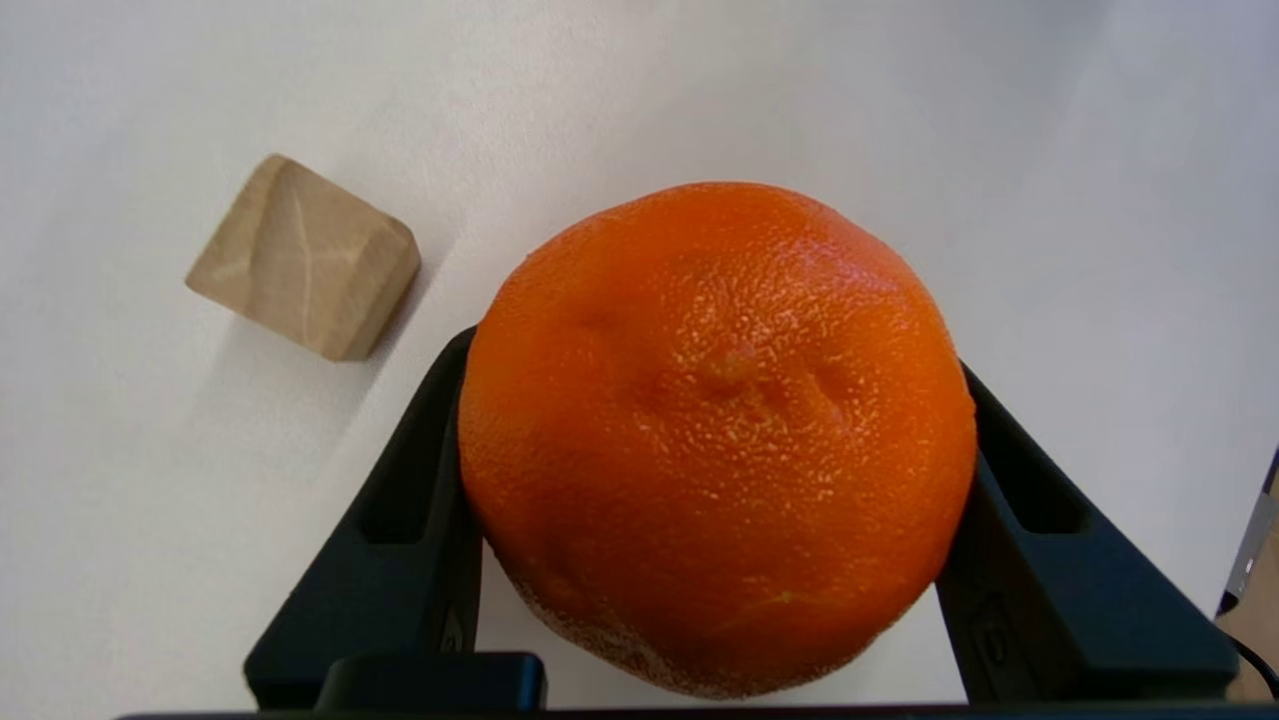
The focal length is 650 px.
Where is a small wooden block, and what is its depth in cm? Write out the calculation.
Pixel: (304, 258)
Edges: (270, 330), (350, 193)
Span in pixels = sqrt((350 - 270)^2 + (330 - 193)^2) = 159 px
True span ≈ 2.5 cm
Distance from the camera = focal length * true span / span in pixels = 650 * 2.5 / 159 = 10.2 cm
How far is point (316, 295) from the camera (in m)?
0.100
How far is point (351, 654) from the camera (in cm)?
6.3
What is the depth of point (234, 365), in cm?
11.9
